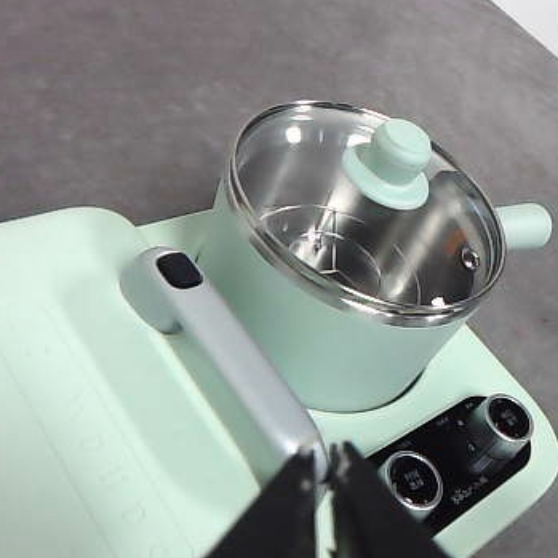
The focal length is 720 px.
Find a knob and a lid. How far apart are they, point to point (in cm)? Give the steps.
Knob: pixel (411, 475), depth ≈ 36.3 cm
Lid: pixel (350, 200), depth ≈ 39.2 cm
Gap in the image plane ≈ 14.4 cm
Depth gap = 39.2 − 36.3 = 2.9 cm
Total distance = √(gap in the image plane² + depth gap²) = √(14.4² + 2.9²) = 14.7 cm
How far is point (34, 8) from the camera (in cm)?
63.9
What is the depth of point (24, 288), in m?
0.34
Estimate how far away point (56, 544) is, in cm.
27.2
